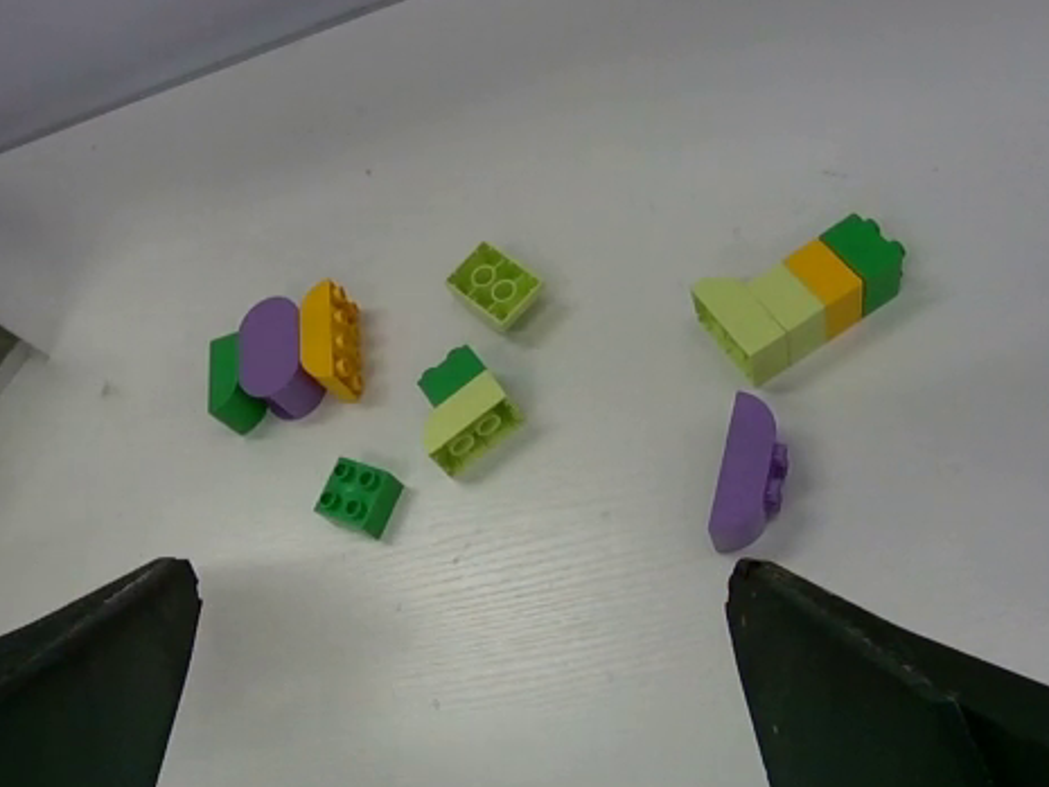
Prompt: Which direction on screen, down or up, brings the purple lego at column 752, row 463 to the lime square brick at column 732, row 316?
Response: up

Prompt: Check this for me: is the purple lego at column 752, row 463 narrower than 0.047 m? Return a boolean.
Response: true

